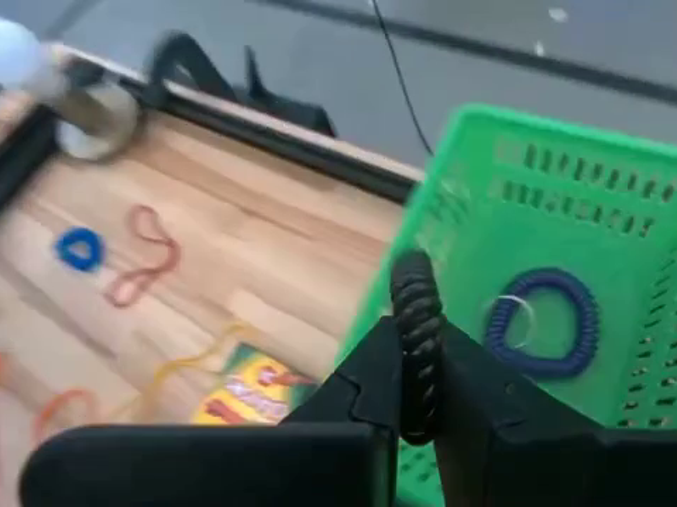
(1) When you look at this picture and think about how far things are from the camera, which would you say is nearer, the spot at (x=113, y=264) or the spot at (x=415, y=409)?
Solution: The spot at (x=415, y=409).
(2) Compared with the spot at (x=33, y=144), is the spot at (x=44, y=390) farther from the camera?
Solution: No.
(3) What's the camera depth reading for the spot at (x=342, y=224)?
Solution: Around 41.8 cm.
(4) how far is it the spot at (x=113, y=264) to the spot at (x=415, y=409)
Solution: Around 45.3 cm.
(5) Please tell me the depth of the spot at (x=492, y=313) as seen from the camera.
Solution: Around 20.2 cm.
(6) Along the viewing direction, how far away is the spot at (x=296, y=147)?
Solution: Around 45.5 cm.
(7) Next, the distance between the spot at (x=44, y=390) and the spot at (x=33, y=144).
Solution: Around 30.4 cm.
